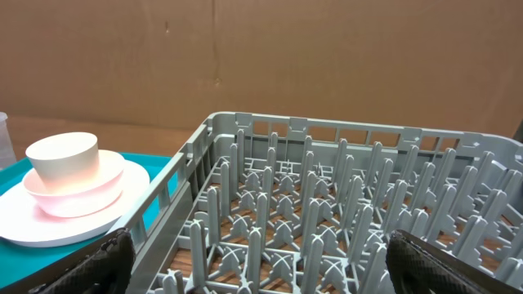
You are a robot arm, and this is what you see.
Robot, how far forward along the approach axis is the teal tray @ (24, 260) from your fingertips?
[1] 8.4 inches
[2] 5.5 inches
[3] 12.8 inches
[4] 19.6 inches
[2] 5.5 inches
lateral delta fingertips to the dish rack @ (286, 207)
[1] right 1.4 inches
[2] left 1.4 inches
[1] right 1.4 inches
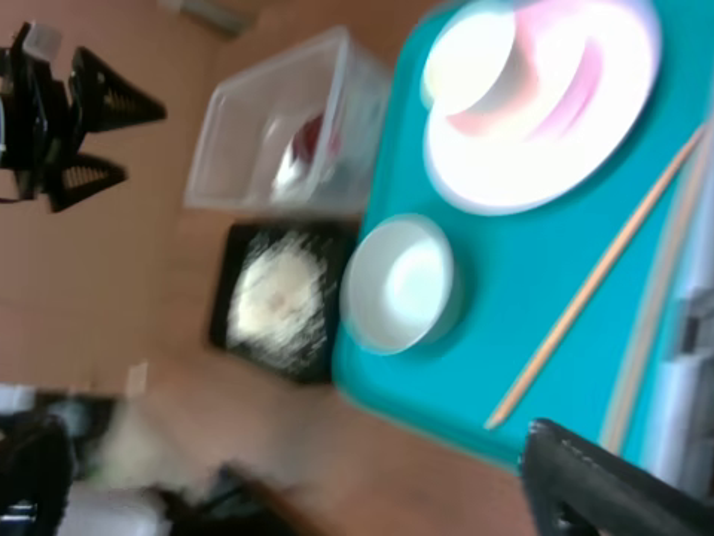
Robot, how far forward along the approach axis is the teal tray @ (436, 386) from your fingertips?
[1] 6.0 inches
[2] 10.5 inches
[2] 10.5 inches
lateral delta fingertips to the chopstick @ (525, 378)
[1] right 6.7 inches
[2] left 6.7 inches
[1] right 6.7 inches
